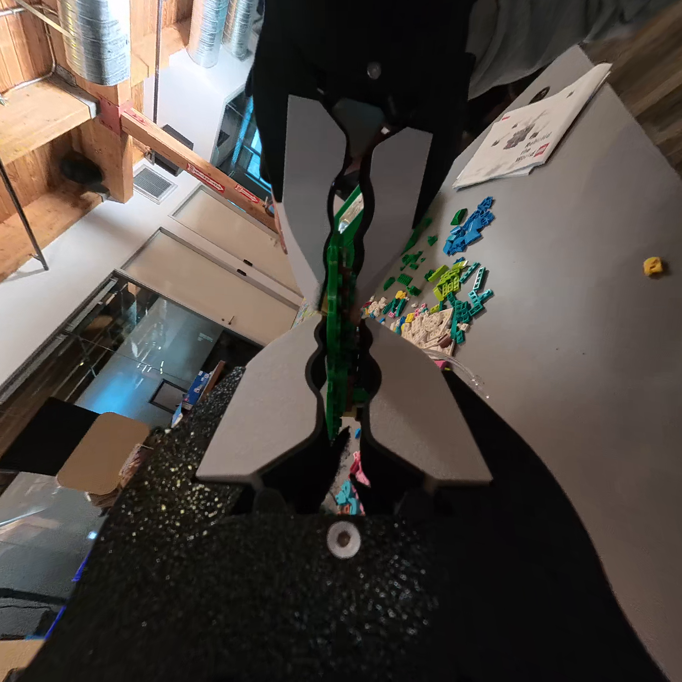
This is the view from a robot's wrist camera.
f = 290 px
What distance is the spot at (172, 454) from the camera at?
a. 6.7 centimeters
b. 11.5 centimeters
a.
What distance is the spot at (460, 447) from the camera at?
a. 7.0 centimeters
b. 14.6 centimeters
a.
What distance is the spot at (183, 220) from the camera at?
a. 840.2 centimeters
b. 442.1 centimeters
c. 1596.8 centimeters
d. 232.6 centimeters
b.
What distance is the spot at (30, 573) from the camera at?
a. 248.3 centimeters
b. 387.6 centimeters
c. 944.5 centimeters
d. 605.1 centimeters
a.
